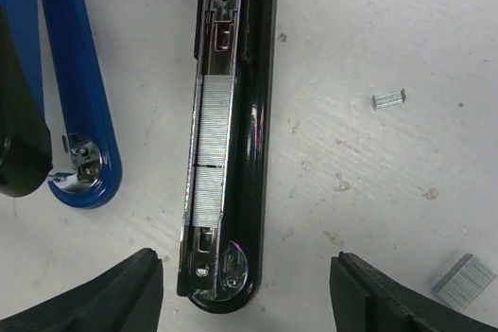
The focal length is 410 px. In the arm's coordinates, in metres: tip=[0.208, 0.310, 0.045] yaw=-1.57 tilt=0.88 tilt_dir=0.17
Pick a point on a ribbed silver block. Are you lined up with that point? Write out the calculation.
Ribbed silver block: at (470, 276)
Where the gripper would land if it went straight down: (261, 248)
Offset right in the image ≈ 0.086 m
Offset up in the image ≈ -0.010 m
Image right, in the arm's axes = (cos(yaw), sin(yaw)) = (cos(-1.57), sin(-1.57)) = (0.001, -1.000)
Image up, in the arm's axes = (-sin(yaw), cos(yaw)) = (1.000, 0.001)
Move = offset right × image right + offset up × image up = 0.086 × (0.001, -1.000) + (-0.010) × (1.000, 0.001) = (-0.010, -0.086) m
Goal = tip + move = (0.208, 0.310) + (-0.010, -0.086) = (0.198, 0.224) m
Length of the move = √((-0.010)² + (-0.086)²) = 0.087 m
Lined up (within 0.02 m)? 0.087 ≥ 0.02, so no
